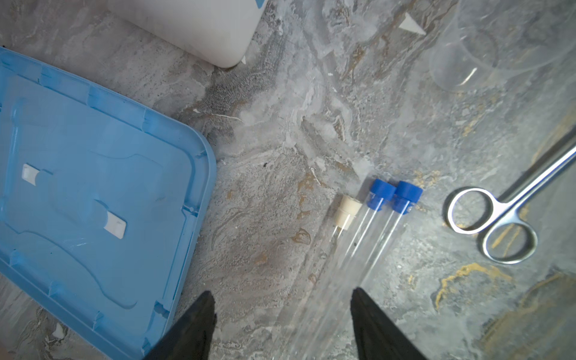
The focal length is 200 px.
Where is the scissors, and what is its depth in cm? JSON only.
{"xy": [502, 209], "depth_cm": 13.7}
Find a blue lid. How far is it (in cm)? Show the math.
Location: (109, 170)
Edges: (47, 310), (114, 92)
Apparent span = √((114 - 47)² + (310 - 92)²) = 228 px
Actual span ≈ 24.8 cm
Depth = focal length · actual span / apparent span = 200 · 24.8 / 228 = 21.8 cm
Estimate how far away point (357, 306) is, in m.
0.085
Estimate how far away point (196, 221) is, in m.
0.176
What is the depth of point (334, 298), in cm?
16.9
